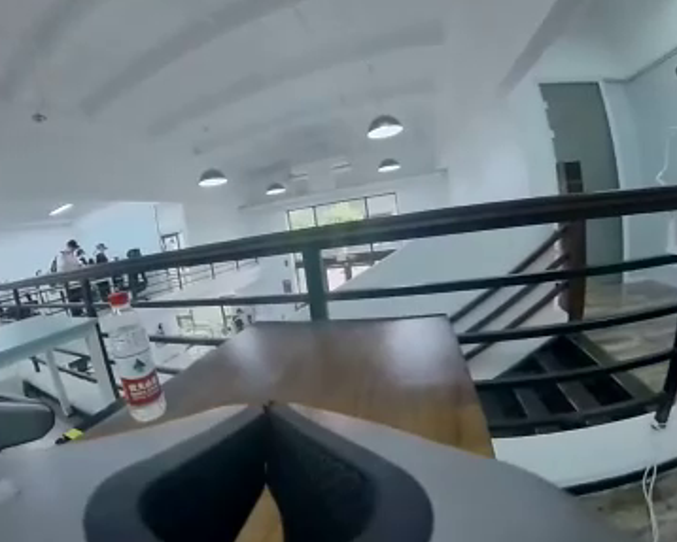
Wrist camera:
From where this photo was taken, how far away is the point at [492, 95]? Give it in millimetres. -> Estimated at 2974 millimetres.
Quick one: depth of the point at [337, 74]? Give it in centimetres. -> Estimated at 414.9 centimetres.
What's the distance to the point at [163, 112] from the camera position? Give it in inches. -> It's 157.5 inches away.
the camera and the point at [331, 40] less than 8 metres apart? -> yes
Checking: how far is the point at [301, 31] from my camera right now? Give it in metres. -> 3.086 metres or so.
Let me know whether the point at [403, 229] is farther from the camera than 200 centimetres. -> no
